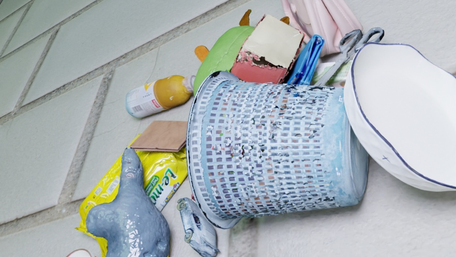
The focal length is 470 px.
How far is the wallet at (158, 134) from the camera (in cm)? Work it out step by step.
Edge pixels: (132, 142), (185, 144)
True size across the line of sight ~ 9.9 cm
Size in pixels = sqrt((185 - 132)**2 + (144 - 142)**2) = 53 px
Depth = focal length * true size / size in pixels = 470 * 9.9 / 53 = 87.8 cm
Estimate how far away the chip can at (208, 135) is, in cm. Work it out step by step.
Edge pixels: (222, 71), (212, 214)
True size across the line of sight ~ 23.9 cm
Size in pixels = sqrt((222 - 212)**2 + (214 - 71)**2) = 143 px
Depth = focal length * true size / size in pixels = 470 * 23.9 / 143 = 78.6 cm
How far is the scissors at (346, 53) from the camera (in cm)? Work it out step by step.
Edge pixels: (313, 85), (383, 30)
True size across the line of sight ~ 13.7 cm
Size in pixels = sqrt((383 - 313)**2 + (85 - 30)**2) = 89 px
Depth = focal length * true size / size in pixels = 470 * 13.7 / 89 = 72.3 cm
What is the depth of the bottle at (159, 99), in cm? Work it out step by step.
Edge pixels: (125, 106), (193, 84)
True size across the line of sight ~ 15.9 cm
Size in pixels = sqrt((193 - 125)**2 + (106 - 84)**2) = 71 px
Depth = focal length * true size / size in pixels = 470 * 15.9 / 71 = 105.3 cm
